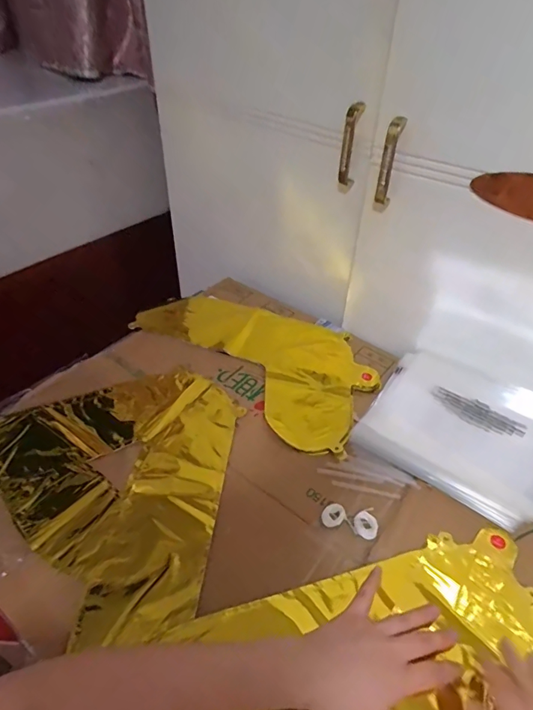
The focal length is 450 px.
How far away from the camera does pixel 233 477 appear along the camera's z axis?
53.2cm

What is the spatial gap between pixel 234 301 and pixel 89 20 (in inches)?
28.86

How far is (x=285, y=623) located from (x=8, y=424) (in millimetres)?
432

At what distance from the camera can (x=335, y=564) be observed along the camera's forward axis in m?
0.457

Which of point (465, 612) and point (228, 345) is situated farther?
point (228, 345)

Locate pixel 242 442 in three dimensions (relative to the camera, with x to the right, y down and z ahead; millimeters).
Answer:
(-31, 112, 571)

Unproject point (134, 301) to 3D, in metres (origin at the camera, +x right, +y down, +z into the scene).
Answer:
(-0.313, -0.126, 1.068)

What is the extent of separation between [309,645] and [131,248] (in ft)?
2.931

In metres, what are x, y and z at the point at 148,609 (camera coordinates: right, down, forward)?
(-0.112, 0.241, 0.420)

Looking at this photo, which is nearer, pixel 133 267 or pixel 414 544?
pixel 414 544

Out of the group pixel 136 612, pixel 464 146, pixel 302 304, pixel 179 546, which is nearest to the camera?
pixel 136 612

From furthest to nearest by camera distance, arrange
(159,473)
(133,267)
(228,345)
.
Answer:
1. (133,267)
2. (228,345)
3. (159,473)

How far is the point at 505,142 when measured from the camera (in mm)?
587

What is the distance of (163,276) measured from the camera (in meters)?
1.081

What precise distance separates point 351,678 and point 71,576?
282 millimetres

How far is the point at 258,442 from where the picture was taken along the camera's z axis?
571mm

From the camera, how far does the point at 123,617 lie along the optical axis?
1.365 ft

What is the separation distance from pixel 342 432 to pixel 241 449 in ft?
0.436

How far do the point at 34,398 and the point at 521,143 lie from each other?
2.422ft

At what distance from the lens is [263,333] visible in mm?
724

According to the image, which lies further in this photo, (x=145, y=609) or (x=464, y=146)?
(x=464, y=146)

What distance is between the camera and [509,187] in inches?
19.87

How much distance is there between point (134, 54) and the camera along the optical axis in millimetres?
1073
